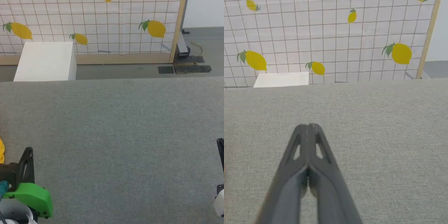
(1) Which sits in front relative to the camera, the point at column 249, row 42 or the point at column 352, row 117?
Solution: the point at column 352, row 117
(2) What's the distance between the point at column 329, row 107 and the point at column 379, row 223? Roughly is fine.
Solution: ~8in
(3) In three-dimensional space, how far apart are the point at column 368, row 23 and the point at column 352, row 117? Roughly is fine.
Solution: ~24in
(4) How far is it from the point at column 350, row 52 over to the point at column 249, row 42? Roughly is fine.
Solution: ~16in
(5) From the camera's point of view, is the point at column 379, row 223 or the point at column 350, row 52 farther away?
Solution: the point at column 350, row 52
(6) What depth does the camera see the point at column 368, row 23 at? Roughly is fine.
Solution: ~33in
(7) What is the depth value of the point at column 321, row 52? Roughly is fine.
Solution: ~35in
(8) How much distance separates the camera from the point at column 329, row 107? Roughly is fine.
Solution: ~14in
